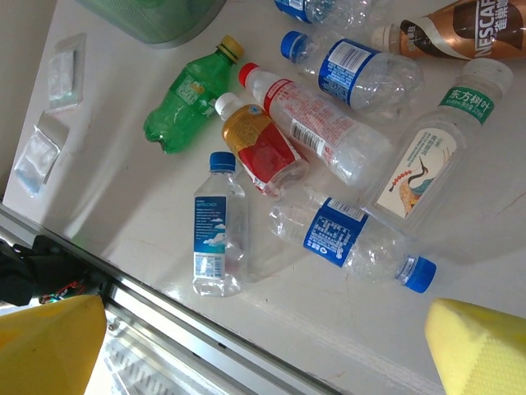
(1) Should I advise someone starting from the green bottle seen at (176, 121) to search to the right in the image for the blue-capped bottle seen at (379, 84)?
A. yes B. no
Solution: A. yes
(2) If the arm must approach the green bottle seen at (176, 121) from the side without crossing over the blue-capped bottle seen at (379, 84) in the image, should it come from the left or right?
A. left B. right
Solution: A. left
